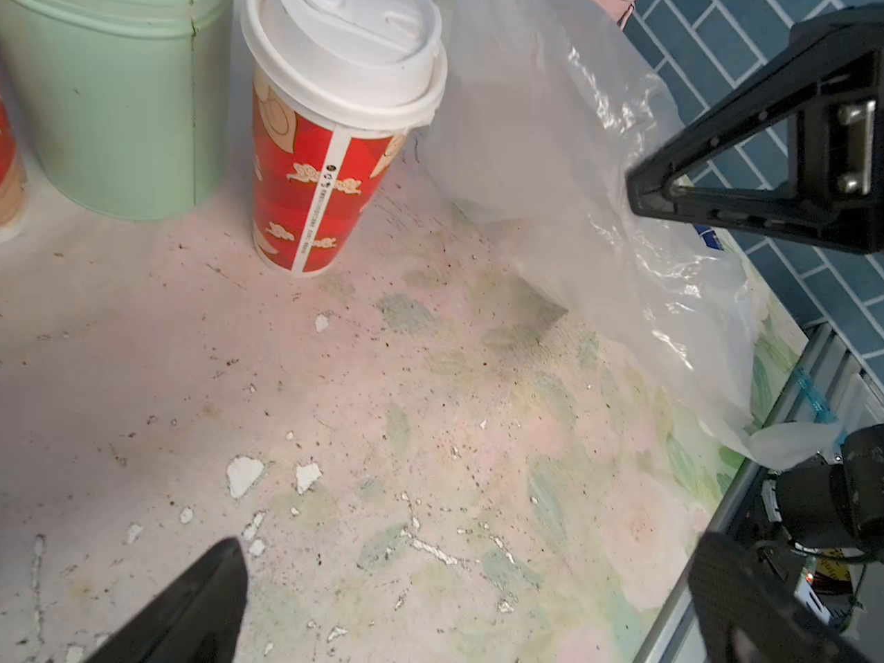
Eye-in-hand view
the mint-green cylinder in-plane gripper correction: 155 millimetres to the left and 81 millimetres up
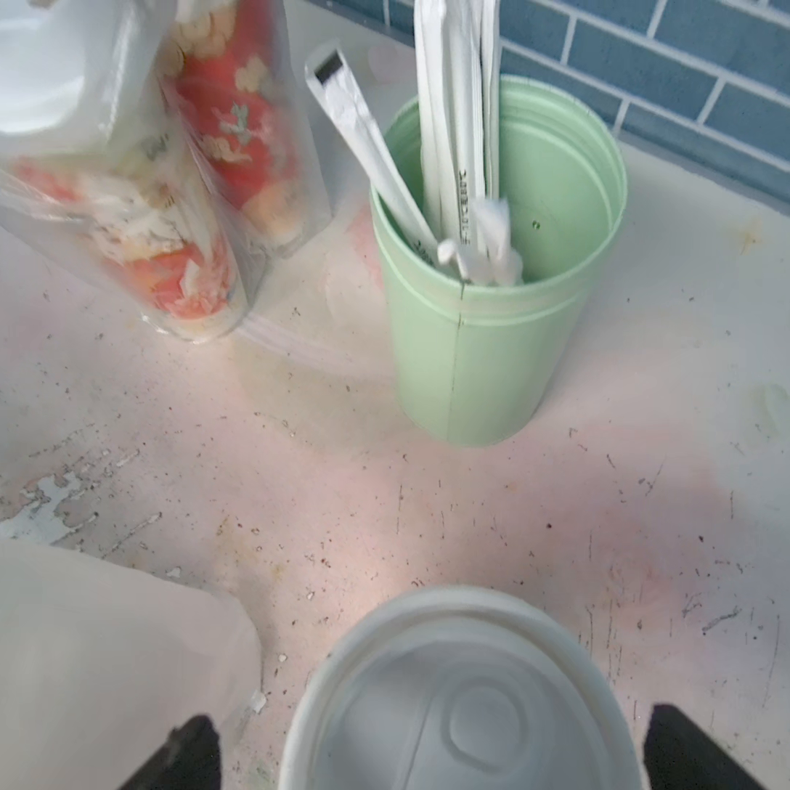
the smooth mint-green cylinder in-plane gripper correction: 24 millimetres to the right and 33 millimetres up
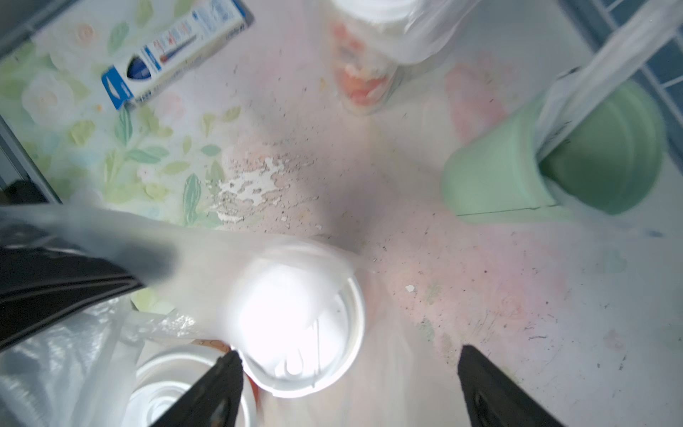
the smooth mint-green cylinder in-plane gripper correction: 238 millimetres to the right and 34 millimetres up
